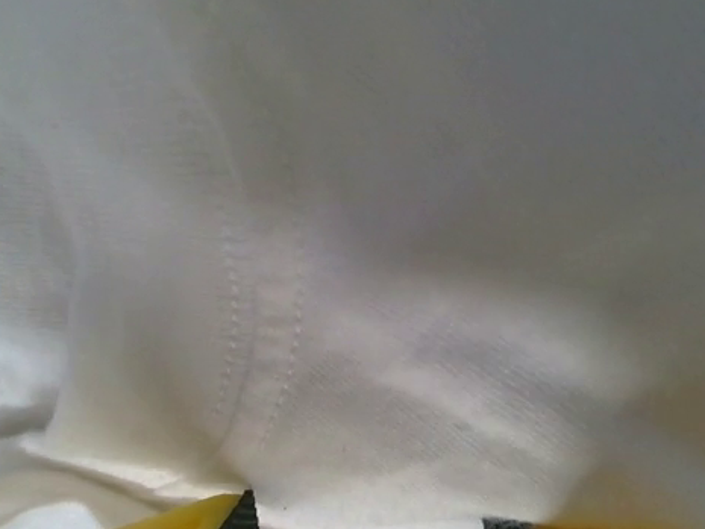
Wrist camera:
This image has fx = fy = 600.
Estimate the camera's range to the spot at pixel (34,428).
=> 118 mm
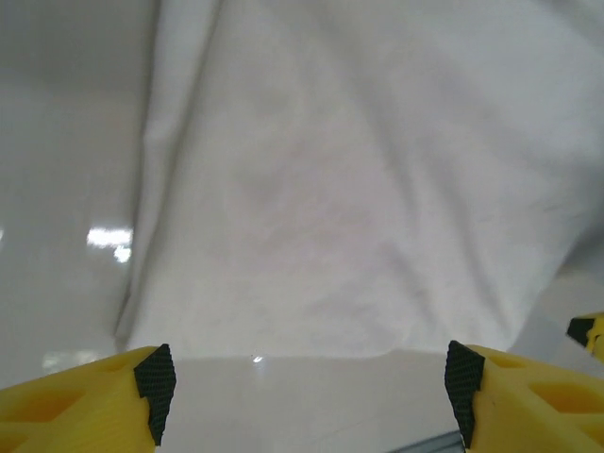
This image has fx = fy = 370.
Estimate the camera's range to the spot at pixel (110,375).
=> 75 mm
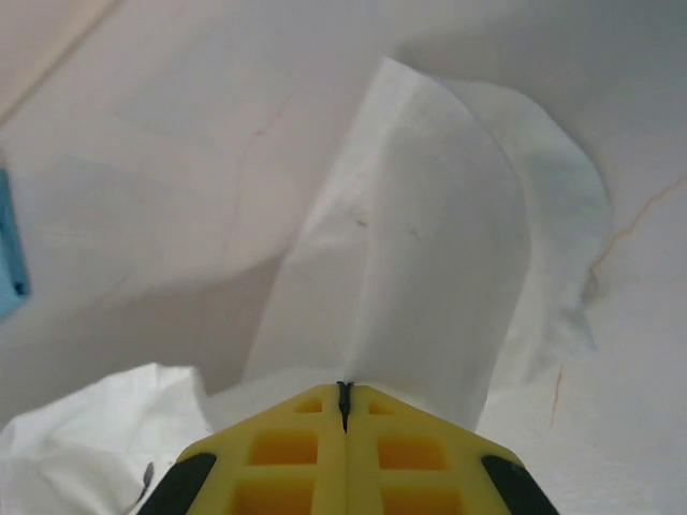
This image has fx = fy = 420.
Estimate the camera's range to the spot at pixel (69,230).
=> 458 mm
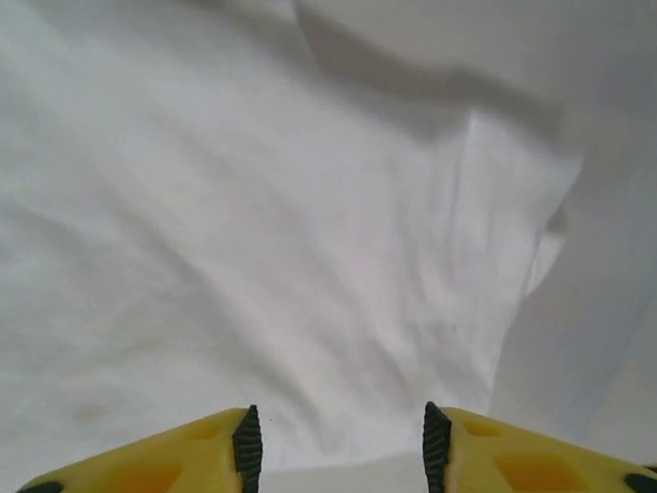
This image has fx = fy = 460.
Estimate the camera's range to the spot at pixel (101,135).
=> 182 mm
